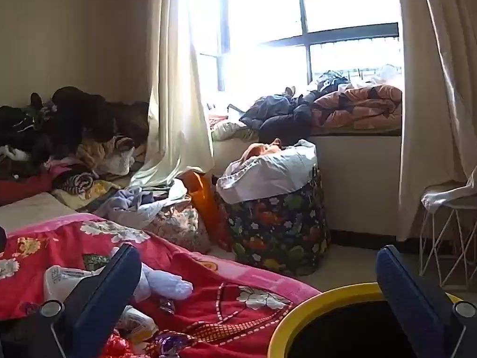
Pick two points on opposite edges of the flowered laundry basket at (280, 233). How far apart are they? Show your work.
Physical size ≈ 49.5 cm
Edges: (228, 224), (323, 204)
Size in the image = √((323 − 228)² + (224 − 204)²) = 97 px
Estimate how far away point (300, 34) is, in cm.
227.9
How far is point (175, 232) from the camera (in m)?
1.514
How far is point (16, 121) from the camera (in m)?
1.414
